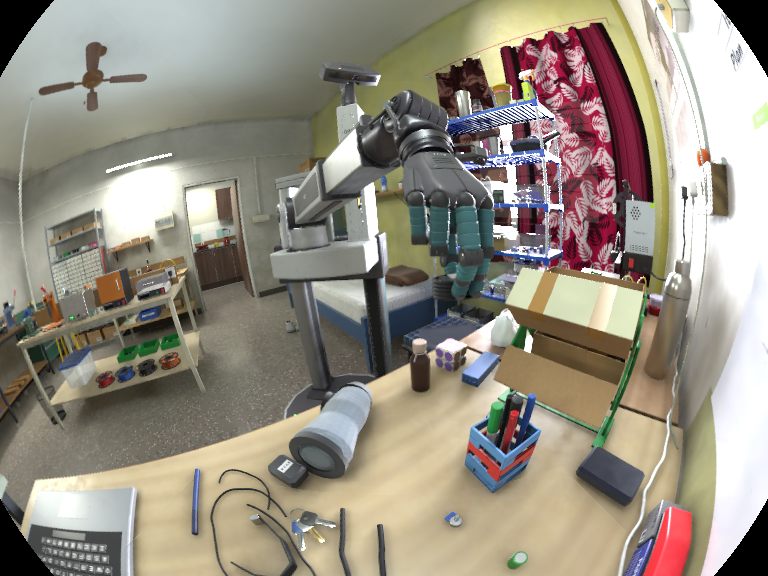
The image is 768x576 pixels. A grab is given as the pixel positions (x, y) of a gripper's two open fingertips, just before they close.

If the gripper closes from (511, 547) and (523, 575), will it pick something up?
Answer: Yes

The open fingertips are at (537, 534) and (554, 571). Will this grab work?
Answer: No

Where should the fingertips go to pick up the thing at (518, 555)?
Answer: [[504, 553], [525, 571]]

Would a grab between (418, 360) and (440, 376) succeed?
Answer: No

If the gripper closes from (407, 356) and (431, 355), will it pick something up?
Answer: Yes

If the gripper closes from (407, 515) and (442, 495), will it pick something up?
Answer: No

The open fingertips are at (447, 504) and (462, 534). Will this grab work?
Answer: Yes

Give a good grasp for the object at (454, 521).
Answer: [[438, 505], [470, 535]]

